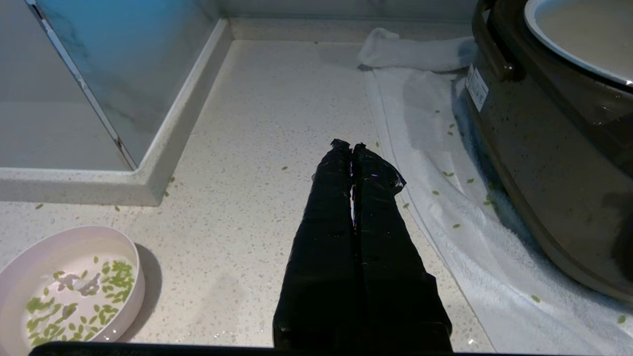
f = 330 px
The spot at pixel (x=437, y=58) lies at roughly 0.57 meters from the camera.
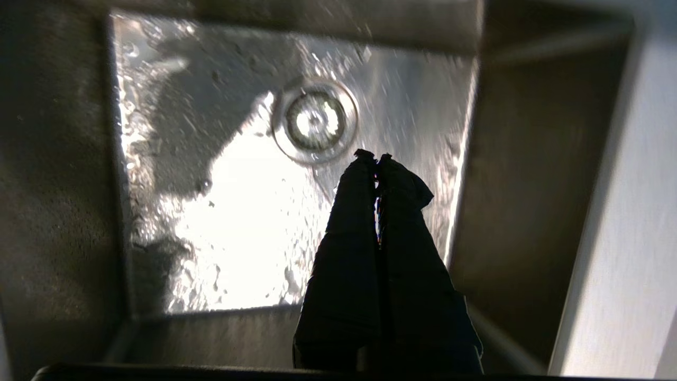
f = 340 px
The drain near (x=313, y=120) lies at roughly 0.47 meters from the camera.
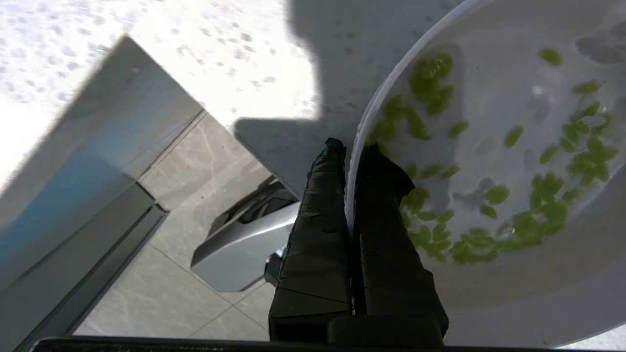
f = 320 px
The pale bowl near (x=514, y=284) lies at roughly 0.16 meters from the camera.
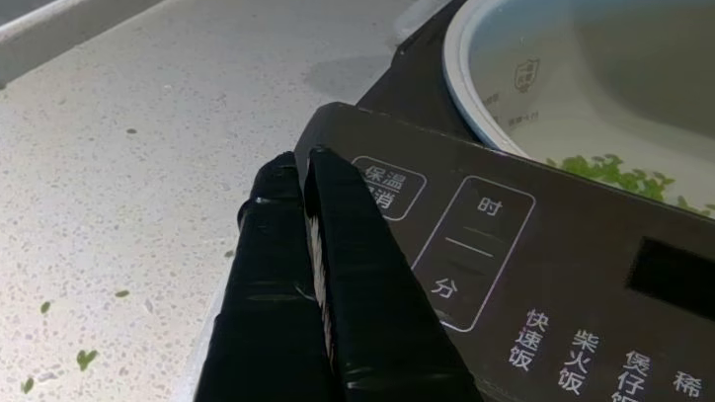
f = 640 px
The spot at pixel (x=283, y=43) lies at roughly 0.62 meters from the camera.
